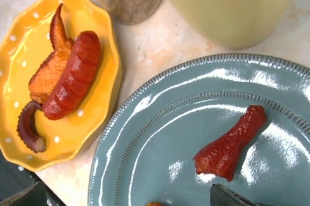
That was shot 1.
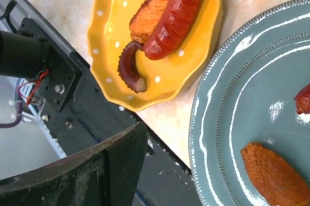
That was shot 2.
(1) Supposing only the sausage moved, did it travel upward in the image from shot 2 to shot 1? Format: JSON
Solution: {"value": "no"}
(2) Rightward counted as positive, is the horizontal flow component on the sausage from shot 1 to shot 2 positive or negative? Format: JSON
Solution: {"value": "positive"}
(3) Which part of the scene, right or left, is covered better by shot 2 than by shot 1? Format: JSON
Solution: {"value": "left"}
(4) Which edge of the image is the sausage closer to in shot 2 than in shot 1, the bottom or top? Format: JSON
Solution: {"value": "top"}
